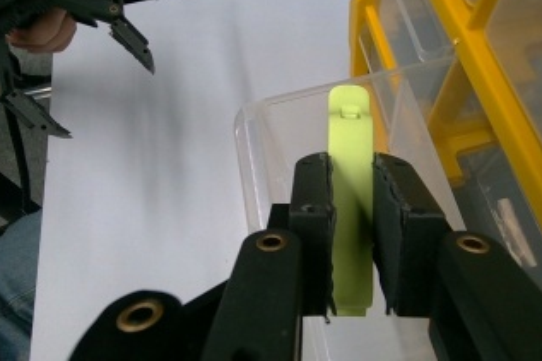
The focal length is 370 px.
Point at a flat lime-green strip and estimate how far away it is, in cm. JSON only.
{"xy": [353, 199], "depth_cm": 9.3}
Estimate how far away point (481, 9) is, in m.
0.144
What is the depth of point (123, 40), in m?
0.267
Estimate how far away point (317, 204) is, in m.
0.075
